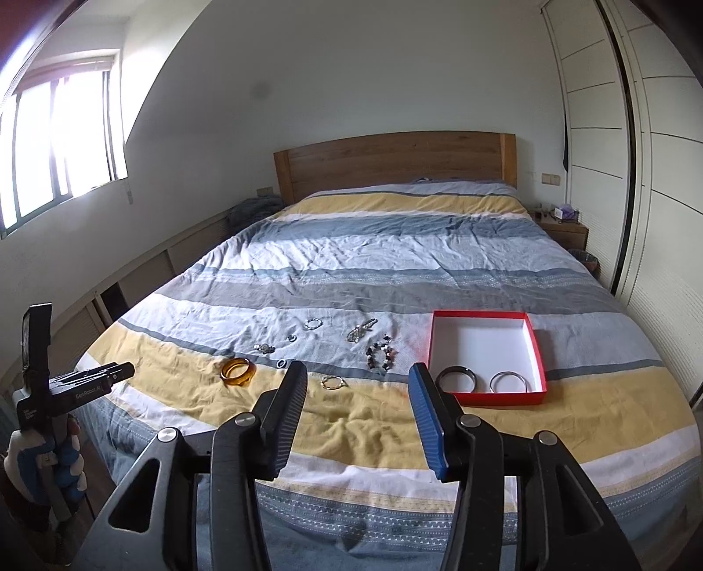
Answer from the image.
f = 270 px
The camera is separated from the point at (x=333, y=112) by 169.5 cm.
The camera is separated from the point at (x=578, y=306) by 53.0 cm.
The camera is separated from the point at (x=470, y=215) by 131.7 cm.
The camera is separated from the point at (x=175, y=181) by 144.5 cm.
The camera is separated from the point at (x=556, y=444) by 5.9 cm.
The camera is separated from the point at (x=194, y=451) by 6.3 cm.
